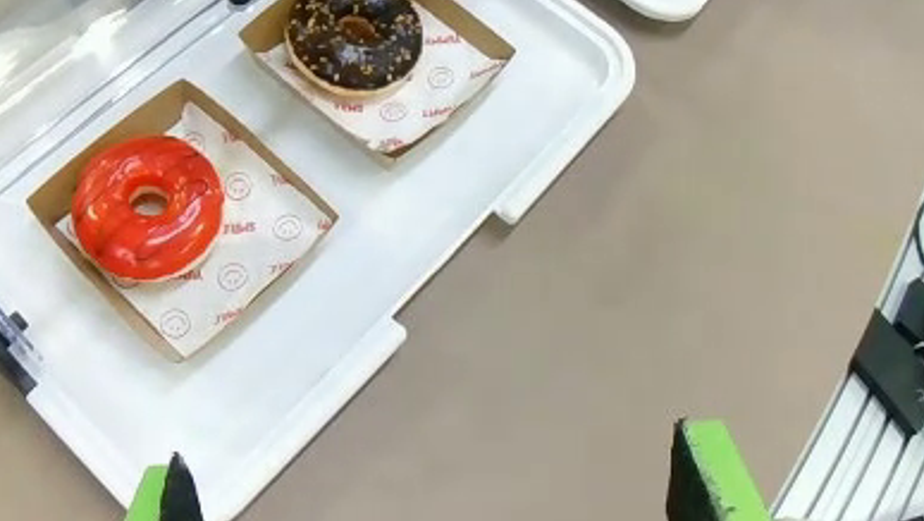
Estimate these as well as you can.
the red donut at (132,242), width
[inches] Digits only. 3.5
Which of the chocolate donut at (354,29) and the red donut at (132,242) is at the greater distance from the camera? chocolate donut
